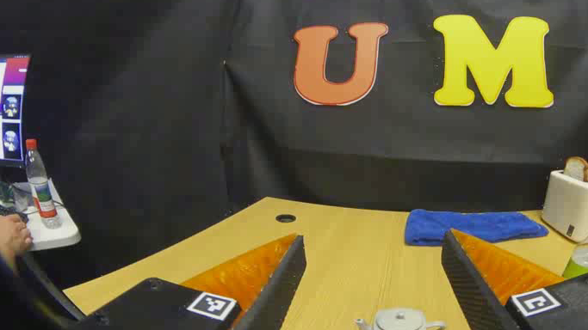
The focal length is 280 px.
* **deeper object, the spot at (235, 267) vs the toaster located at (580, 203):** the toaster located at (580, 203)
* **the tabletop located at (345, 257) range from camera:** 50cm
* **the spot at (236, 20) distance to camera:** 89cm
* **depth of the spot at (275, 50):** 85cm
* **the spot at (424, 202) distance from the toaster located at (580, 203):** 40cm
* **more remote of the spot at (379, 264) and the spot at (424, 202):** the spot at (424, 202)
